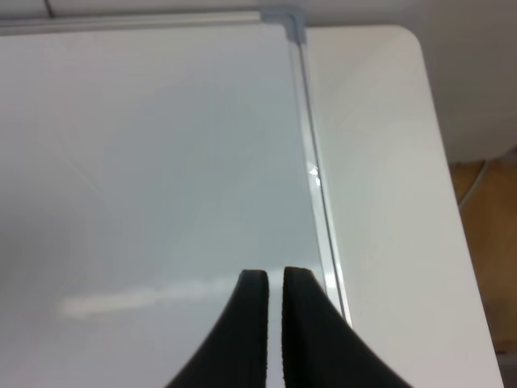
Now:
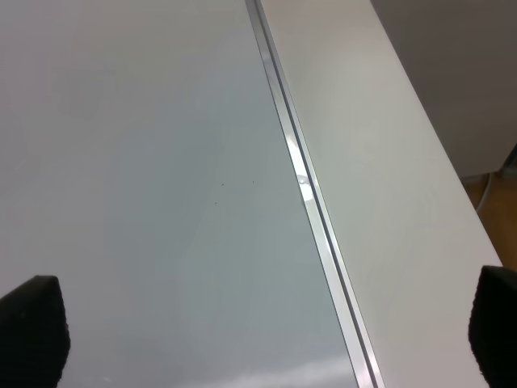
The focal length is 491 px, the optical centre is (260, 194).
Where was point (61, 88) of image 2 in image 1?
[81, 198]
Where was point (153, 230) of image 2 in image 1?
out of view
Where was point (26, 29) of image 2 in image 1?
[33, 99]
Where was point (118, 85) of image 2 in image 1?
[144, 195]
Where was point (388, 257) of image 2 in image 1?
out of view
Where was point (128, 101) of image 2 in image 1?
[156, 220]
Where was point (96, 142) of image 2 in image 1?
[123, 282]
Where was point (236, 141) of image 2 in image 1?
[273, 285]
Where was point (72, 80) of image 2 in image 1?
[92, 186]
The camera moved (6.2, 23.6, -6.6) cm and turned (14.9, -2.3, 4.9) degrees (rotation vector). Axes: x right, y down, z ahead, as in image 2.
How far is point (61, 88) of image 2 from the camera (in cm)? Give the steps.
In image 1: (81, 198)
Lens distortion: small
Without the rotation = (81, 198) rotated by (-14.9, 2.3, -4.9) degrees = (103, 343)
Disparity in y = 343 - 88 = 255 px
Pixels from centre = 343 - 194 = 149 px
Depth = (focal length * move down - pixels from centre * move ahead) / disparity = (491 * 23.6 - 149 * (-6.6)) / 255 = (11587.6 - (-983.4)) / 255 = 12571 / 255 = 49.3 cm
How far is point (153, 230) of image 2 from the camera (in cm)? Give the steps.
In image 1: out of view, so can't triangulate
Depth by eye: about 40.0 cm
